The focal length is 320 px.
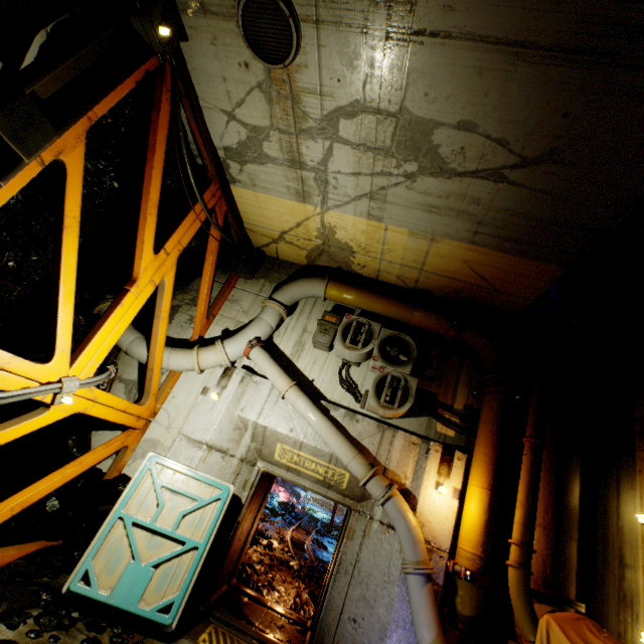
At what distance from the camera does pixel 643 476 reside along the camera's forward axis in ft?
15.6

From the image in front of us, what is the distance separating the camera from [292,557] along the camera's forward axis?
415 inches

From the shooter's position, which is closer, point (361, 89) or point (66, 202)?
point (66, 202)

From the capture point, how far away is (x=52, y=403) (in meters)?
4.44

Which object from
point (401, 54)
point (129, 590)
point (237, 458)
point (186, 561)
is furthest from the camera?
point (237, 458)

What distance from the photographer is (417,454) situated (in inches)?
232

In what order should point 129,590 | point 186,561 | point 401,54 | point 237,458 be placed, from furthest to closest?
1. point 237,458
2. point 186,561
3. point 129,590
4. point 401,54

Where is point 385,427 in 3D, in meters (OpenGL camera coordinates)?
(1.22, -2.01, -6.15)

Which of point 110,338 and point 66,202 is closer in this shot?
point 66,202

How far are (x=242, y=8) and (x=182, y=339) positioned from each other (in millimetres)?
6040

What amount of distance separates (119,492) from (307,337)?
4632 millimetres

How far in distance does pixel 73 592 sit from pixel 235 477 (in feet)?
8.54

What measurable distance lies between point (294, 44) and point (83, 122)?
2.67 m

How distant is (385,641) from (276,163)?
7753mm

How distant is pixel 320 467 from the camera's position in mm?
6133

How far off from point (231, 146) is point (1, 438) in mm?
5468

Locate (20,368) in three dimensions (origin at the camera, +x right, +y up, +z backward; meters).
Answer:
(-3.67, -0.57, -3.92)

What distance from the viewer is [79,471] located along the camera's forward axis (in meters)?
5.30

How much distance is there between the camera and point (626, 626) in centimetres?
430

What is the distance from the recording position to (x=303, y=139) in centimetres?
513

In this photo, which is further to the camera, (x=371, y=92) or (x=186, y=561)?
(x=186, y=561)

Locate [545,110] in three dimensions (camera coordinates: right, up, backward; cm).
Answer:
(254, 240, -365)

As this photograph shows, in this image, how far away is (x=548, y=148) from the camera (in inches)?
156
